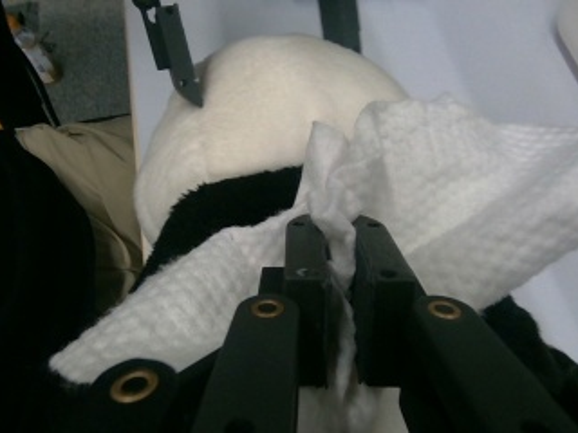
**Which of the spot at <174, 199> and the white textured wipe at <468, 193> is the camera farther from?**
The spot at <174, 199> is farther.

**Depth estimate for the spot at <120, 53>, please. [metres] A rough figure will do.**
It's about 1.22 m away.

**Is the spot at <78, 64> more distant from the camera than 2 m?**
no

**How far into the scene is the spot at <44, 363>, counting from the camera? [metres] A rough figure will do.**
Approximately 0.29 m.

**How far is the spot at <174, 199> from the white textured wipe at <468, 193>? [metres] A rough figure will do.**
I get 0.11 m.

